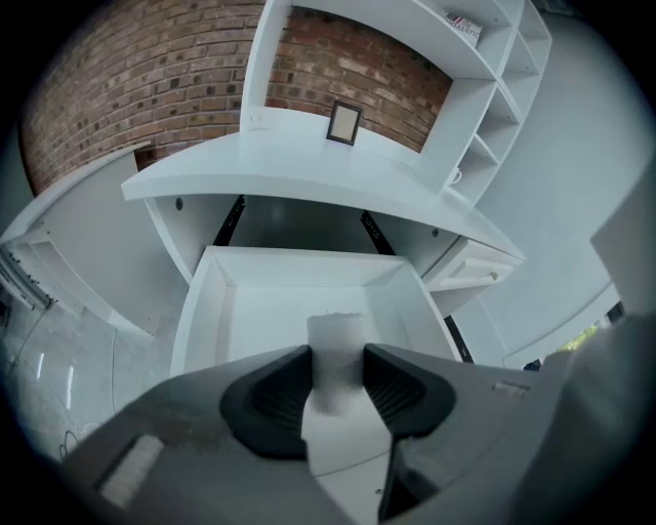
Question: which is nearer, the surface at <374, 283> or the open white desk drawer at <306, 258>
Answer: the open white desk drawer at <306, 258>

